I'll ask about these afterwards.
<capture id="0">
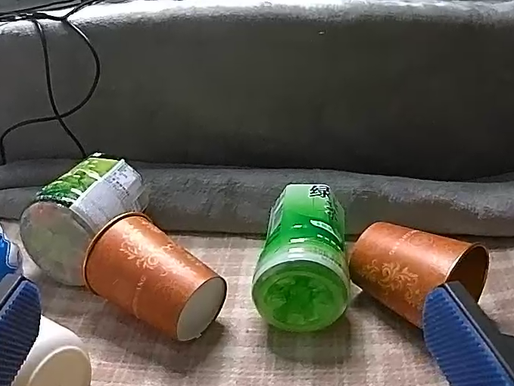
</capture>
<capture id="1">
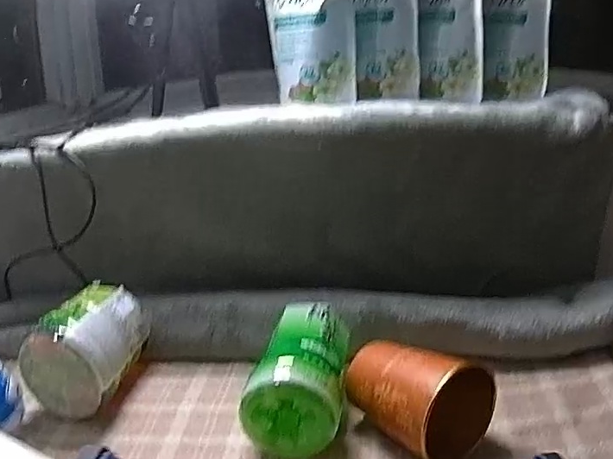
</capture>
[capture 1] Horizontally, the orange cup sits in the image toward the right.
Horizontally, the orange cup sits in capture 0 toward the left.
